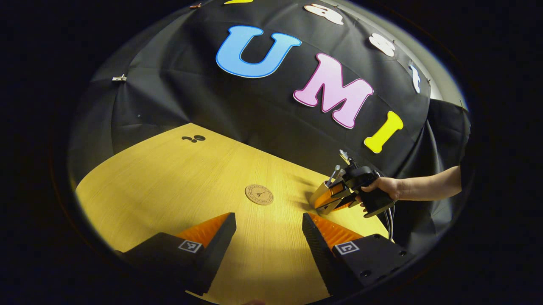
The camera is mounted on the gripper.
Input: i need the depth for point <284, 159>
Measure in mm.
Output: approx. 723 mm
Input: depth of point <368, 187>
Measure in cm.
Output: approx. 27.2 cm
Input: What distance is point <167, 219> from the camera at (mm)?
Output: approx. 174 mm
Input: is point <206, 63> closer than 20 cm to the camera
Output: no
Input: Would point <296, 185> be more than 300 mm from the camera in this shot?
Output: yes
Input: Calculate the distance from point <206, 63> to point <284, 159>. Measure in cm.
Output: approx. 67.1 cm
